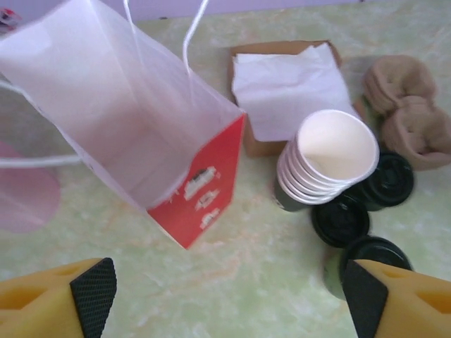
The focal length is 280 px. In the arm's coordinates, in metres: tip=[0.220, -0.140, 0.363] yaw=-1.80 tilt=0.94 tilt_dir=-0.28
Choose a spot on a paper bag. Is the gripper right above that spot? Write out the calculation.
Paper bag: pixel (106, 120)
Going straight down, the gripper lands at: (210, 285)
Offset right in the picture ≈ -0.164 m
Offset up in the picture ≈ 0.219 m
Picture right, in the arm's axes = (cos(yaw), sin(yaw)) = (cos(-1.80), sin(-1.80)) = (-0.227, -0.974)
Picture up, in the arm's axes = (-sin(yaw), cos(yaw)) = (0.974, -0.227)
Move = offset right × picture right + offset up × picture up = -0.164 × (-0.227, -0.974) + 0.219 × (0.974, -0.227) = (0.251, 0.110) m
New position = tip + move = (0.220, -0.140) + (0.251, 0.110) = (0.471, -0.030) m
Length of the move = √(0.251² + 0.110²) = 0.274 m
Lined up (within 0.02 m)? 0.274 ≥ 0.02, so no
